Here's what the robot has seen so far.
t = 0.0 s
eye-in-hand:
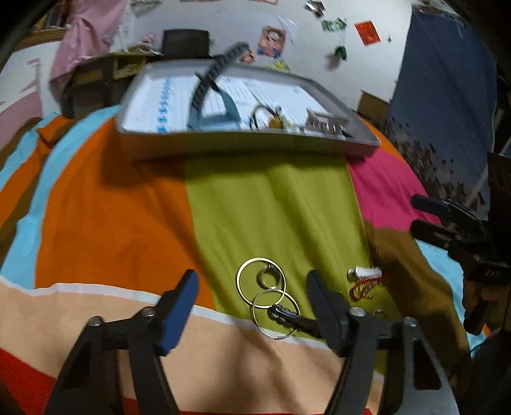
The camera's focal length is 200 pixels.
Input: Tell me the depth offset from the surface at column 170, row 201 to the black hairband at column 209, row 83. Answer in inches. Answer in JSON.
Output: {"result_in": -1.4}
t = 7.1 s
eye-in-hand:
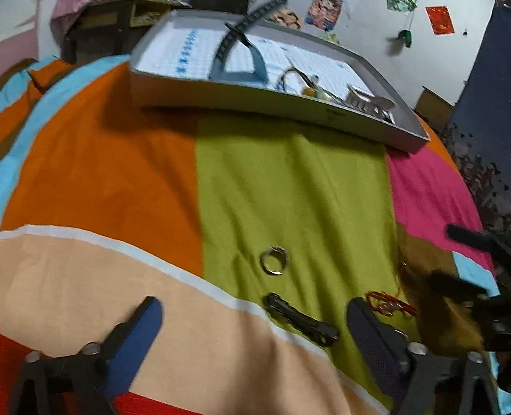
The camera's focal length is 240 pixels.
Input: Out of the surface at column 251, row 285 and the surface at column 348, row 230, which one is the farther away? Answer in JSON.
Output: {"result": "surface at column 348, row 230"}
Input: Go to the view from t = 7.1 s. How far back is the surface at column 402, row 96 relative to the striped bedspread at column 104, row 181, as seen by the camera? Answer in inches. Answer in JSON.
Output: {"result_in": 67.4}
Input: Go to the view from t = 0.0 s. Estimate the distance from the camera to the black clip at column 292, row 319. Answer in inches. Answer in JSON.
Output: {"result_in": 5.7}
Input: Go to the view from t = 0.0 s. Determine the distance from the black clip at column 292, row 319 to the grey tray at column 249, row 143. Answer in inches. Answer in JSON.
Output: {"result_in": 6.4}
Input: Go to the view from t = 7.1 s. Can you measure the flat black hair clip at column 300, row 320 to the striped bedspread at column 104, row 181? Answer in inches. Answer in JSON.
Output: {"result_in": 6.8}
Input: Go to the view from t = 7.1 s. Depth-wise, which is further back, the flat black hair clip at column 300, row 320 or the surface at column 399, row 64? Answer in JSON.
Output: {"result": "surface at column 399, row 64"}
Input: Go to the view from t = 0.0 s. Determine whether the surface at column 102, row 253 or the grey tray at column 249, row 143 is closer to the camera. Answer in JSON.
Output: {"result": "surface at column 102, row 253"}
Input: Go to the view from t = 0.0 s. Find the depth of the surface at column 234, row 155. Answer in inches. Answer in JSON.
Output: {"result_in": 7.8}
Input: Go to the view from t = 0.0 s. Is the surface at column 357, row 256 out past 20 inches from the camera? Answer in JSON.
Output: {"result": false}
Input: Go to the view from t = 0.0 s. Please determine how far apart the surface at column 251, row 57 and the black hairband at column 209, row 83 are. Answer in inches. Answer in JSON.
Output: {"result_in": 78.6}
